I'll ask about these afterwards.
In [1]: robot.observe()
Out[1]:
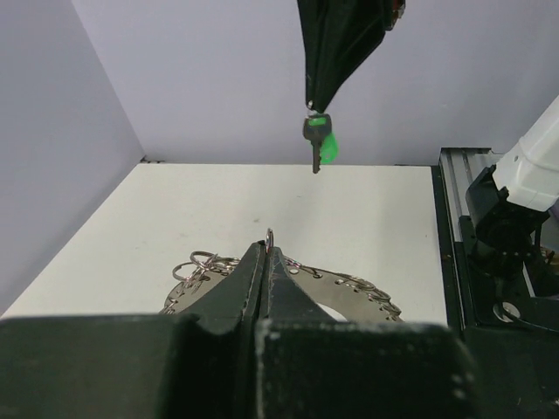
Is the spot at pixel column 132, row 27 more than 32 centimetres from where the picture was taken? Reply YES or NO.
YES
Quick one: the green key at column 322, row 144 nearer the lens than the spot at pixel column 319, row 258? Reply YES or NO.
YES
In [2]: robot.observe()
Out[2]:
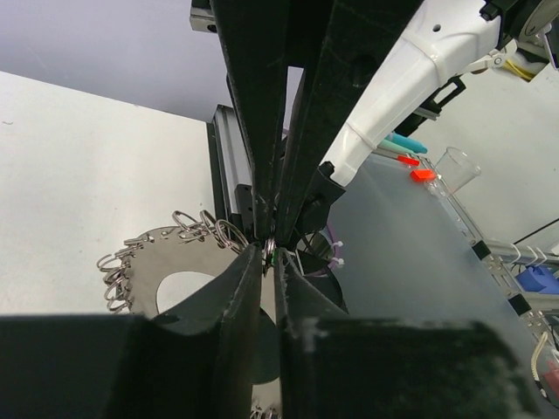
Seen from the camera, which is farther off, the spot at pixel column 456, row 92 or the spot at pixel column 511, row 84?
The spot at pixel column 511, row 84
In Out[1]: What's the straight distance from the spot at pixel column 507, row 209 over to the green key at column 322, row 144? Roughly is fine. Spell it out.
Twenty-six centimetres
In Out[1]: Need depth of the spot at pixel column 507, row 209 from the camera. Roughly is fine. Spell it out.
Forty centimetres
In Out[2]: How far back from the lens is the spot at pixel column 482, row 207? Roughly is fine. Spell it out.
Two hundred sixteen centimetres
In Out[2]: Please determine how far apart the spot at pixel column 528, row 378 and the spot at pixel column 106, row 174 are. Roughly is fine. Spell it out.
Sixty-four centimetres
